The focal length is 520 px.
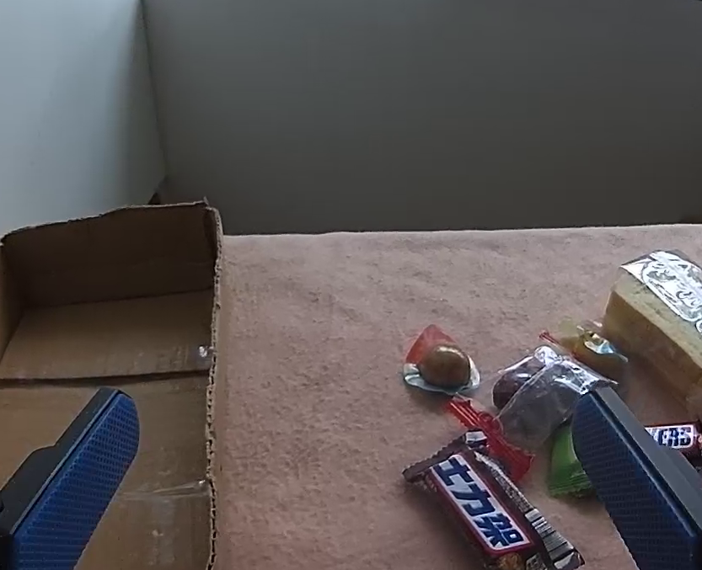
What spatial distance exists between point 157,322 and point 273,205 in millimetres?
563

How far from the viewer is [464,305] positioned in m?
0.327

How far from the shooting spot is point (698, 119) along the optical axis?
2.497 feet

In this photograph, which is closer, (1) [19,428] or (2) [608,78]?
(1) [19,428]

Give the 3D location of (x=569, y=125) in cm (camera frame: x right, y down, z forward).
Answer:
(36.2, -26.0, 77.4)

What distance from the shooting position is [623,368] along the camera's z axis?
266 mm

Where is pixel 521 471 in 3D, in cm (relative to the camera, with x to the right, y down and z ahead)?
(7.8, 8.8, 22.2)

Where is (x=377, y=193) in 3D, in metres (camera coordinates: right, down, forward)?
(0.044, -0.151, 0.842)

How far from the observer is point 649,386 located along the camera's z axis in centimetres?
26.1

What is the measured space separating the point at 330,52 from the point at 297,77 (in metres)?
0.063

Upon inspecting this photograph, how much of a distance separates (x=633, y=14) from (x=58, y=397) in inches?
34.94

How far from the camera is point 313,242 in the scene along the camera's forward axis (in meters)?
0.387

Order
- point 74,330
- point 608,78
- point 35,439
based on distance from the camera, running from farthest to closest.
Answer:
point 608,78, point 74,330, point 35,439

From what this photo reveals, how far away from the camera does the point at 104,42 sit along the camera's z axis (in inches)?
21.46

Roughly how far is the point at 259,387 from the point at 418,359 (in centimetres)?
8.9

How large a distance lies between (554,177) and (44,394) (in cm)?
81.8

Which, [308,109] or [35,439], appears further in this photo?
[308,109]

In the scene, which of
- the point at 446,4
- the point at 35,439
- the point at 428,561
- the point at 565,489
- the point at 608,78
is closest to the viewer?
the point at 428,561

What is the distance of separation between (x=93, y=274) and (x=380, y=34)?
0.558 meters

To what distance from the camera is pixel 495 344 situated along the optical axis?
11.73 inches

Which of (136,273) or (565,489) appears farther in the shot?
(136,273)

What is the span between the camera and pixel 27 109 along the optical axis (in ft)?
1.323

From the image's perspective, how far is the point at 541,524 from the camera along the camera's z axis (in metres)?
0.186
